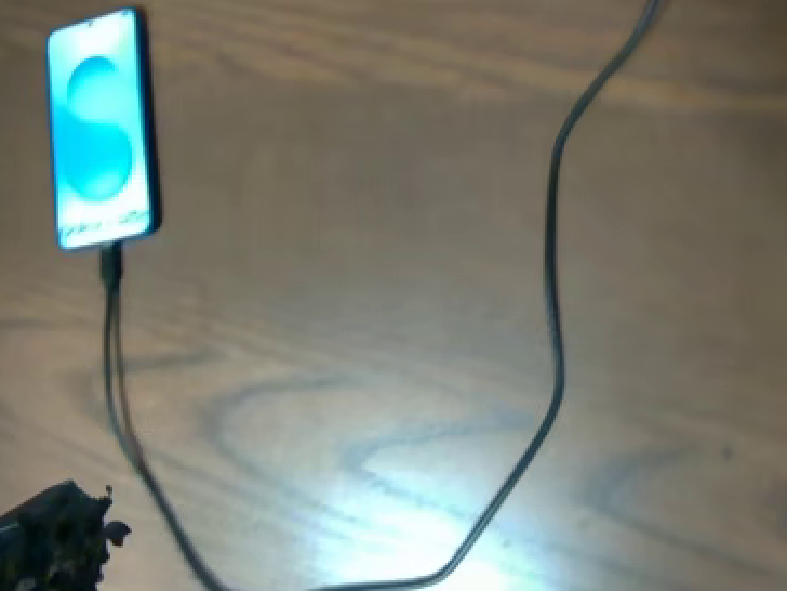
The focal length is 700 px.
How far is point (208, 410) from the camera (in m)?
0.437
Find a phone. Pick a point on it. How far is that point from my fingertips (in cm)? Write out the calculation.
Where the fingertips would meet: pixel (422, 525), depth ~ 9.5 cm
Phone: pixel (96, 50), depth ~ 47.4 cm
Forward = object depth - fingertip depth = 47.4 - 9.5 = 37.9 cm
Right of the fingertips ~ -22.2 cm
Down from the fingertips ~ -18.2 cm
Straight-line distance = sqrt(forward**2 + right**2 + down**2) = sqrt(37.9**2 + (-22.2)**2 + (-18.2)**2) = 47.5 cm
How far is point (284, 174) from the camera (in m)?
0.440
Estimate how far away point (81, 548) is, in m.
0.090
